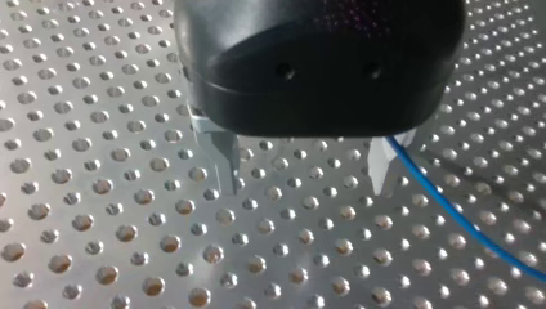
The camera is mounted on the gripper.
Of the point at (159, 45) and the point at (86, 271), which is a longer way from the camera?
The point at (159, 45).

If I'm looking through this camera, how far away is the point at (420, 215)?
21.2 centimetres.

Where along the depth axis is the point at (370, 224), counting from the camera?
20.4 centimetres.

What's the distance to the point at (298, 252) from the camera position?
18.8 centimetres.

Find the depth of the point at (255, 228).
19.1 centimetres.

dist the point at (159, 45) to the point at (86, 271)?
14.9 centimetres.

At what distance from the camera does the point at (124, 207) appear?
18.5 centimetres.

